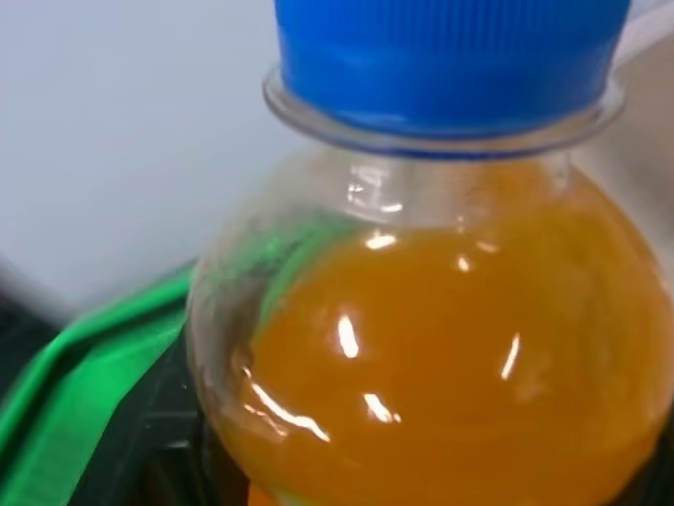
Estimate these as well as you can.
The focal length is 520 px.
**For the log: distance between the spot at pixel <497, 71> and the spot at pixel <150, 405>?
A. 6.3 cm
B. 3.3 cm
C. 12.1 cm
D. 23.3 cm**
A

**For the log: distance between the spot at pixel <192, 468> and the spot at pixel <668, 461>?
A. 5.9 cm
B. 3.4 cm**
A

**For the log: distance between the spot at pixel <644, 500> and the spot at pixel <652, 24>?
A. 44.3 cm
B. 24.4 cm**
A

